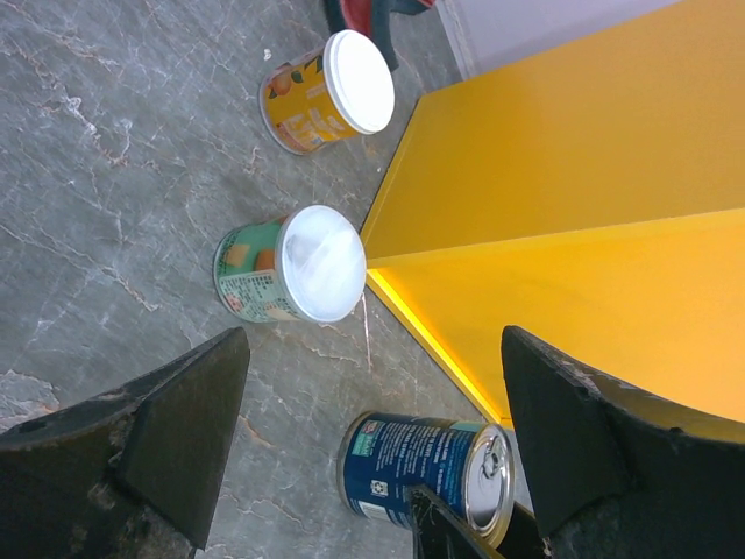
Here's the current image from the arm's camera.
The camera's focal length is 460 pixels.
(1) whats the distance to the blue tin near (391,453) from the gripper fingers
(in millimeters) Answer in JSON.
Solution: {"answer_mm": 213}
